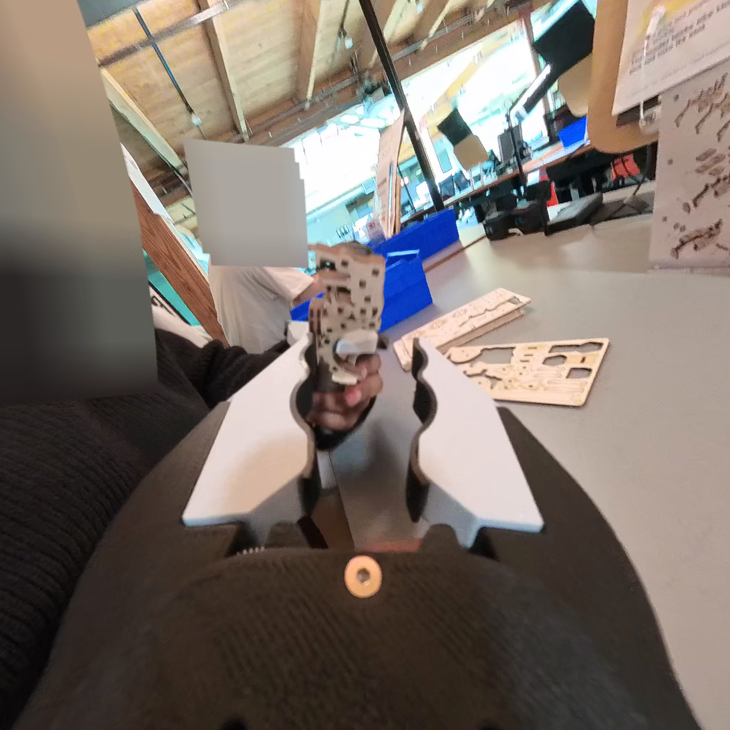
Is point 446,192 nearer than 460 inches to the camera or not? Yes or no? Yes
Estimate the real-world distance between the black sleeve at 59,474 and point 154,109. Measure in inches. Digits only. 222.3
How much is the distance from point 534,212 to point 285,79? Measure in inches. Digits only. 238.5
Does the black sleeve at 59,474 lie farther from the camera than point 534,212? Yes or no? No
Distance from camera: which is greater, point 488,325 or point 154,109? point 154,109
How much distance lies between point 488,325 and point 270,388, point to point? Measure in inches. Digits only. 14.1
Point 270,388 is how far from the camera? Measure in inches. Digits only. 3.8
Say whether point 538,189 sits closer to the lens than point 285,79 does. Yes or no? Yes
